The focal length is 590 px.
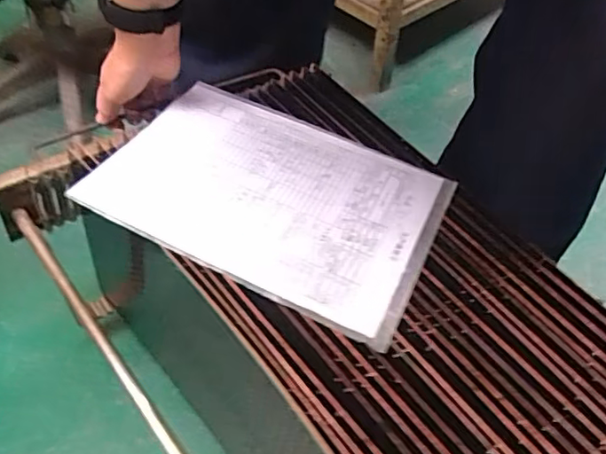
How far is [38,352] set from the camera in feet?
2.50

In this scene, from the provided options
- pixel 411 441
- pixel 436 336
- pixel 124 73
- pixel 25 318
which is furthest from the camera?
pixel 25 318

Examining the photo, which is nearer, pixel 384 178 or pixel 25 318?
pixel 384 178

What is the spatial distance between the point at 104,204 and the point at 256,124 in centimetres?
18.5

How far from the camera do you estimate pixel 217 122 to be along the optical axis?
24.72 inches

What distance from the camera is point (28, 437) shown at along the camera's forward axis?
0.69 m

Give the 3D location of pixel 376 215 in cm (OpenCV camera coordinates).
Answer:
(7.2, -1.1, 57.0)

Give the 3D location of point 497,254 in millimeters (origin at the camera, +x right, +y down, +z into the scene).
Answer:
(188, 27, 557)

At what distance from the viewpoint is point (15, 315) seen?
2.629 feet

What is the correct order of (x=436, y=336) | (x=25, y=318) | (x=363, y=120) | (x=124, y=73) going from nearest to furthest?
(x=436, y=336)
(x=124, y=73)
(x=363, y=120)
(x=25, y=318)

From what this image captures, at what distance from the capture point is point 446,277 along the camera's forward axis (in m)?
0.53

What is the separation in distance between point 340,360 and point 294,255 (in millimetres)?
110

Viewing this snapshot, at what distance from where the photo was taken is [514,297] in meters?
0.53

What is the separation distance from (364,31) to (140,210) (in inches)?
30.89

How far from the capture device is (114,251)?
0.73 m

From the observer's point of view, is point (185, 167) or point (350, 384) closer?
point (350, 384)

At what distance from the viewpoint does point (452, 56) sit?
3.822 ft

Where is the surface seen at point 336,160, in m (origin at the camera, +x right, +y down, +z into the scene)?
(0.035, -0.069, 0.610)

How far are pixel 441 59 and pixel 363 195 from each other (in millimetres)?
686

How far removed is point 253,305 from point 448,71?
0.83 m

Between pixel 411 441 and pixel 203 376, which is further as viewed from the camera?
pixel 203 376

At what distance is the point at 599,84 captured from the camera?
0.44 m

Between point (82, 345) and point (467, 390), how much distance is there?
50.8cm
